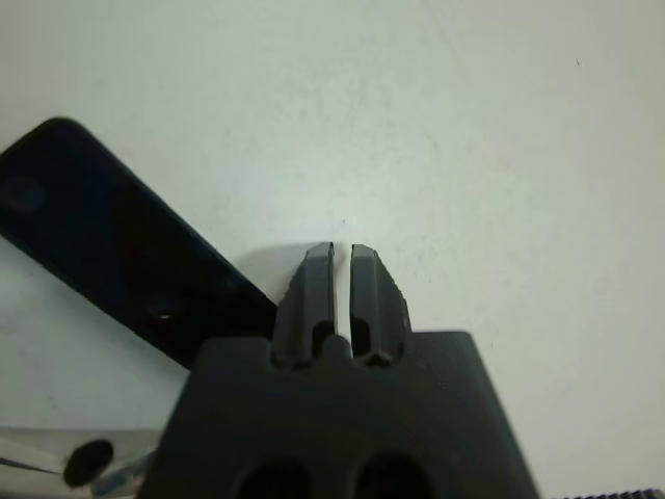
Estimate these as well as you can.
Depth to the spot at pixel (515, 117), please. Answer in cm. 16.1 cm
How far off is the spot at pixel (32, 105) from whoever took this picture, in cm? 7.3 cm
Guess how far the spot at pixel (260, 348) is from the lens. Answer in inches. 2.4 in
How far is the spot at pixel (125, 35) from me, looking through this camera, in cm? 8.1 cm
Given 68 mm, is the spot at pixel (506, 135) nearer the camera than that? nope
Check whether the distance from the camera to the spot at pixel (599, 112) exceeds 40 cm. nope
